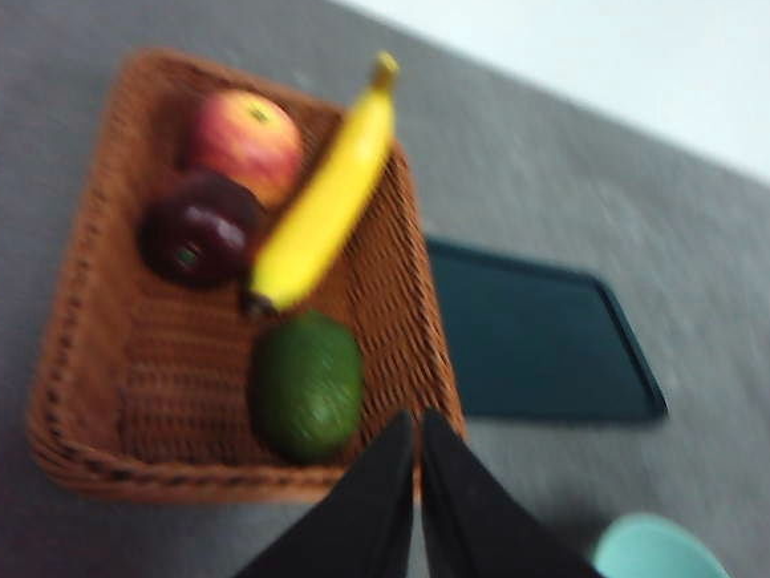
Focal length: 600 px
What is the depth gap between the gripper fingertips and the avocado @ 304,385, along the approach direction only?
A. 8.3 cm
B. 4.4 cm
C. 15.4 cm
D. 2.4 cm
C
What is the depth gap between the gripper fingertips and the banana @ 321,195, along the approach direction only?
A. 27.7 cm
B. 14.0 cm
A
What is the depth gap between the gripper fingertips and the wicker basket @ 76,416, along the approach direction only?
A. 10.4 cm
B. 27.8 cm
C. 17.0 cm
A
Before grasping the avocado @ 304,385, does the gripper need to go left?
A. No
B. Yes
B
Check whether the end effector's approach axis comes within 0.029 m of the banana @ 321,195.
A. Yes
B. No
B
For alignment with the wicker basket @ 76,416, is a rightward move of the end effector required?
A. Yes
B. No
B
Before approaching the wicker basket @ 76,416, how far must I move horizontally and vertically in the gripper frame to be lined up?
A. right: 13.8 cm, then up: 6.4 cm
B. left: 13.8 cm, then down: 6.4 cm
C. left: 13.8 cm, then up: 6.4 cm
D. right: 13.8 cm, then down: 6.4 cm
B
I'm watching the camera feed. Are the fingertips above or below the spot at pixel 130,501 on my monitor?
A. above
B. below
A
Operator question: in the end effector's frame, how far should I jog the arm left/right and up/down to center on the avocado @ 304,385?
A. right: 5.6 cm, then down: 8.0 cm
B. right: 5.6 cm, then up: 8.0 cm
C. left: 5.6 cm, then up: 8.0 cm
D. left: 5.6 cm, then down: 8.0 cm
D
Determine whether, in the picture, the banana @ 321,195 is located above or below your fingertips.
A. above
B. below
A
